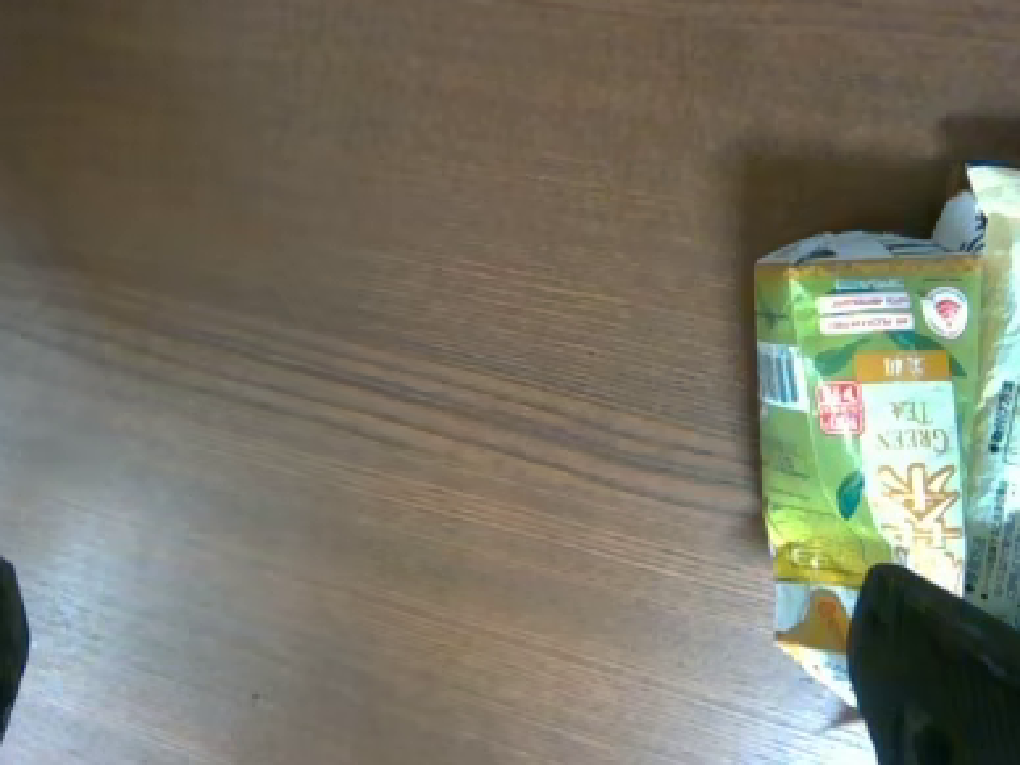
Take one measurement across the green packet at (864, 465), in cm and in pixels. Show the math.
Actual size ~ 5.7 cm
Edge pixels: (763, 465), (960, 465)
Apparent size = 960 - 763 = 197 px
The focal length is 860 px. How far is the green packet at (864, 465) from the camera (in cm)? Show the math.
Depth = focal length * actual size / apparent size = 860 * 5.7 / 197 = 24.9 cm
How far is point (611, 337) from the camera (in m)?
0.311
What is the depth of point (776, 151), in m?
0.288
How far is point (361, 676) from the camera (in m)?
0.355
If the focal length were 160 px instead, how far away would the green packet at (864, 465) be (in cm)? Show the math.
Depth = focal length * actual size / apparent size = 160 * 5.7 / 197 = 4.6 cm
